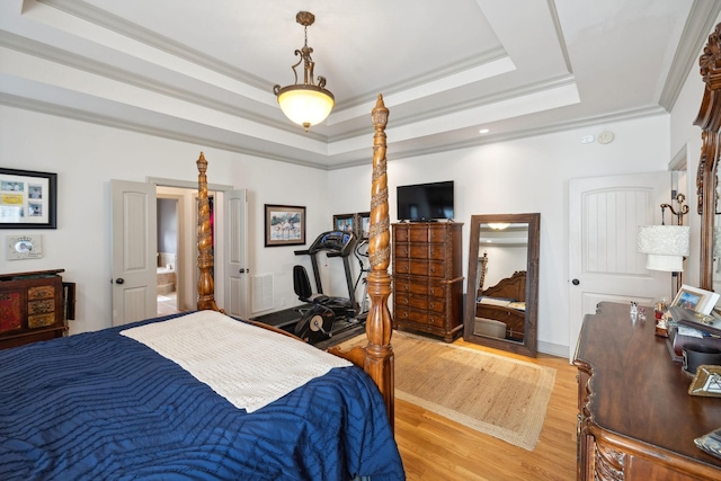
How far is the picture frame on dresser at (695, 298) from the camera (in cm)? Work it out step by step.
Opposite edges: (676, 294), (715, 304)
Physical size: about 18.8 cm
Size in the image = sqrt((715 - 676)^2 + (304 - 294)^2) = 40 px
Focal length: about 320 px
Depth = focal length * physical size / size in the image = 320 * 18.8 / 40 = 150.4 cm
